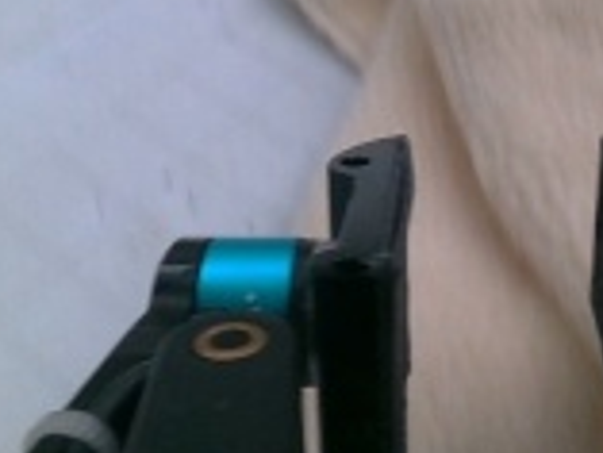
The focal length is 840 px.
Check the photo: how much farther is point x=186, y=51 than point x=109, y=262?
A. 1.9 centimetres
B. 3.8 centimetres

B

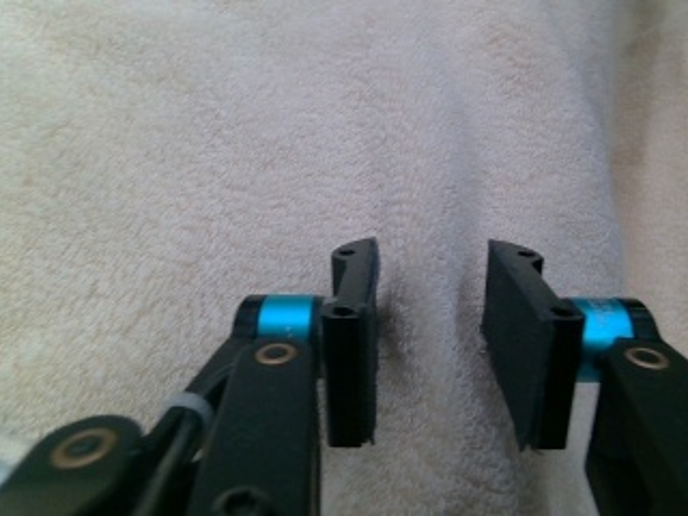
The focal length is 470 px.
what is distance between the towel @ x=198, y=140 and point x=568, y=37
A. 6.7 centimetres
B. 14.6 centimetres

B

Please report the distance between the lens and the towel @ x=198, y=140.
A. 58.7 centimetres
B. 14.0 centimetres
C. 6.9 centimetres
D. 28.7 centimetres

B

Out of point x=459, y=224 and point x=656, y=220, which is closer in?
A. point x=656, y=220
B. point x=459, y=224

B

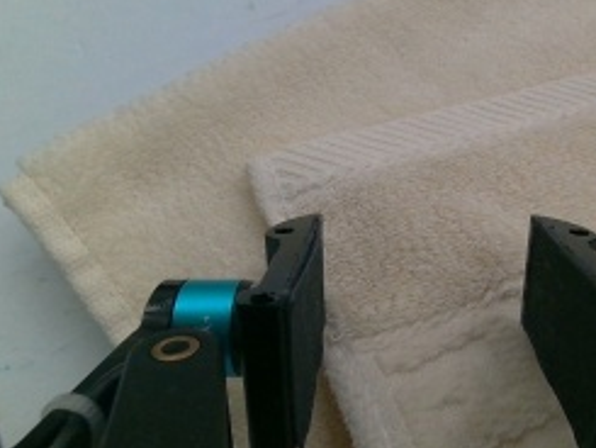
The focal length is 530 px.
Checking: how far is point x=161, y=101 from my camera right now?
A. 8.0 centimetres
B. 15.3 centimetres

B

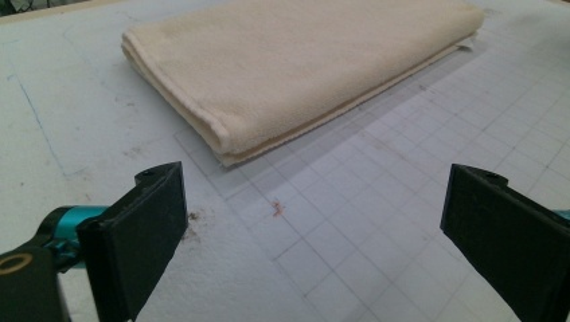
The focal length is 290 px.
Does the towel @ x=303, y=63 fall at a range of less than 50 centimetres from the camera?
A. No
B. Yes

B

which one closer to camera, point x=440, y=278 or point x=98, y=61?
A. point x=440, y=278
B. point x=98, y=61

A

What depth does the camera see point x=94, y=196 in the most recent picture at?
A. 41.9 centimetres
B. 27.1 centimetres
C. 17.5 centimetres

C

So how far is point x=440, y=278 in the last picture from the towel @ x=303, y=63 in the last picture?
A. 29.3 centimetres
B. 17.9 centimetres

B

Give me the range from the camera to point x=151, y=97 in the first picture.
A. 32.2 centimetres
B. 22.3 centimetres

B

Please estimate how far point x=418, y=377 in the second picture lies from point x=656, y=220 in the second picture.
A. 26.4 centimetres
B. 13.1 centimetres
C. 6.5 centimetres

B

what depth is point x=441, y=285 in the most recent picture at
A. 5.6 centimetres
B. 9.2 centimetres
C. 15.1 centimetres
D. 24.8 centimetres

C

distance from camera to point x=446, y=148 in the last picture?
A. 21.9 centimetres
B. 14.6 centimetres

A

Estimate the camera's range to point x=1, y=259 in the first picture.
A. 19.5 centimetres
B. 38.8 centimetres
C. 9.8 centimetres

A

